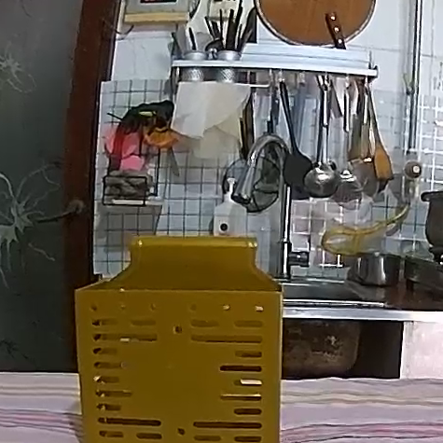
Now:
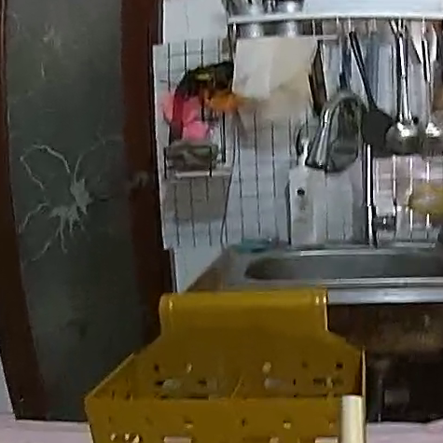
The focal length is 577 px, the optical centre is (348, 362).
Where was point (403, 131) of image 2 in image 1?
[321, 174]
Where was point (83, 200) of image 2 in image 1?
[21, 221]
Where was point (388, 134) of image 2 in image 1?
[307, 177]
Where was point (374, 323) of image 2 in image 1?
[285, 340]
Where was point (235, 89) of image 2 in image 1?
[173, 127]
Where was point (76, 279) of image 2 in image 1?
[8, 297]
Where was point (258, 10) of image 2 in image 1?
[200, 56]
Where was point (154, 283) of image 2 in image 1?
hidden
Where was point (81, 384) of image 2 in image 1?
hidden
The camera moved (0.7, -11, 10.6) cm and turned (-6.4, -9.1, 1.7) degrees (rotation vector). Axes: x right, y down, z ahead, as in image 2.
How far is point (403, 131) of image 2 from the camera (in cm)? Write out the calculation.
Match in image 1: (321, 174)
Lens distortion: too large to triangulate
Estimated depth ~ 135.7 cm
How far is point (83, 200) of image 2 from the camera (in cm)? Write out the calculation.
Match in image 1: (21, 221)
Lens distortion: too large to triangulate
Estimated depth ~ 154.1 cm
